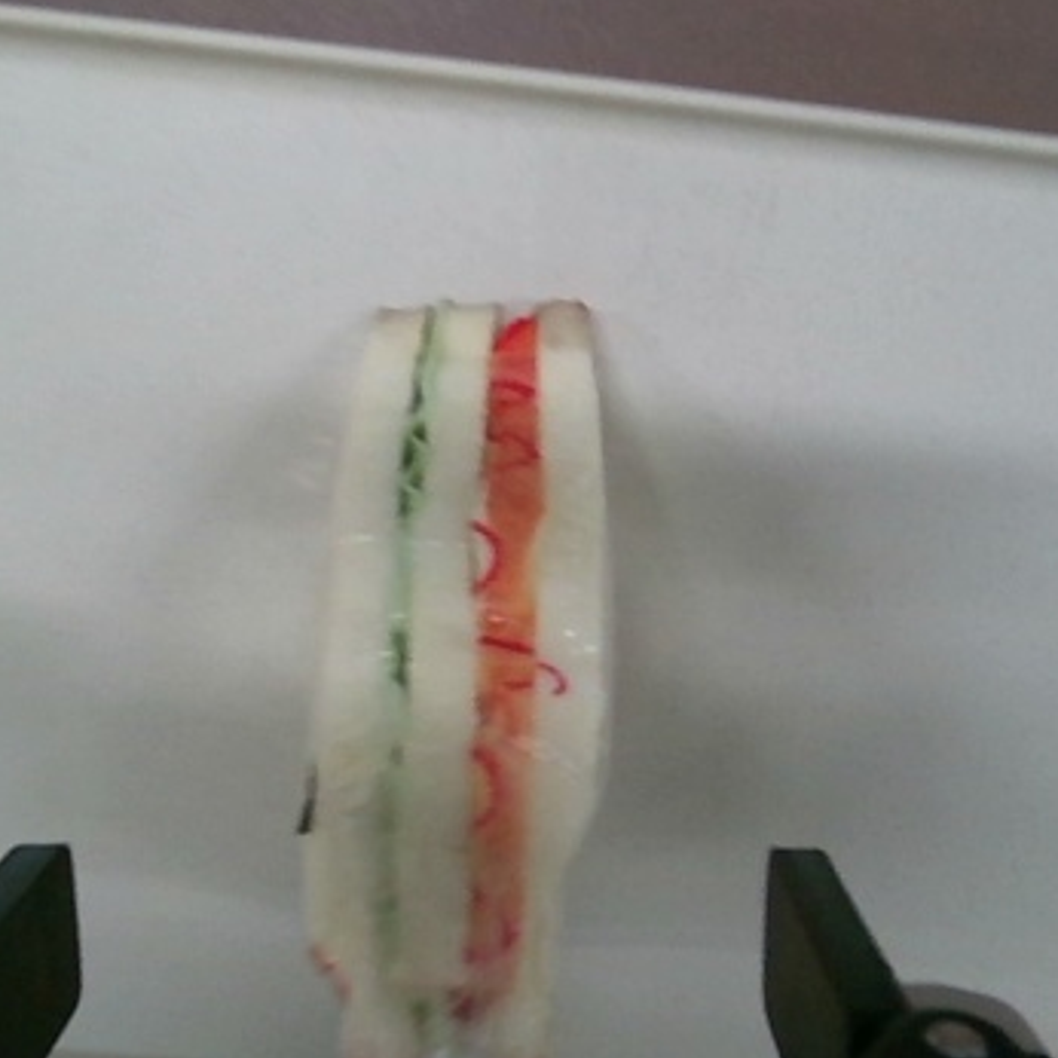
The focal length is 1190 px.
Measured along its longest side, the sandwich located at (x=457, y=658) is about 142 mm.
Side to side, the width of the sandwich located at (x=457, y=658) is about 52 mm.
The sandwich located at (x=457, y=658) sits 203 mm from the camera.
